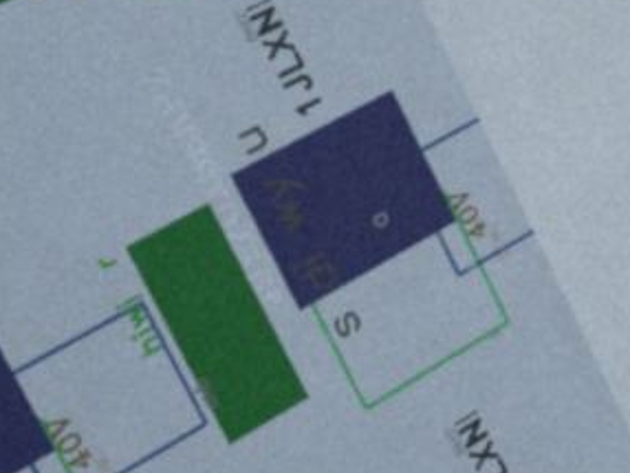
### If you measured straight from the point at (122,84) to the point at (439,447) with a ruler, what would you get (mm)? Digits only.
89

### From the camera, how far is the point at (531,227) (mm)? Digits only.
190

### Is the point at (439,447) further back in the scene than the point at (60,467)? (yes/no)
yes

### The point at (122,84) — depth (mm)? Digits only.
161

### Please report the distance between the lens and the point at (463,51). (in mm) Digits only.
187

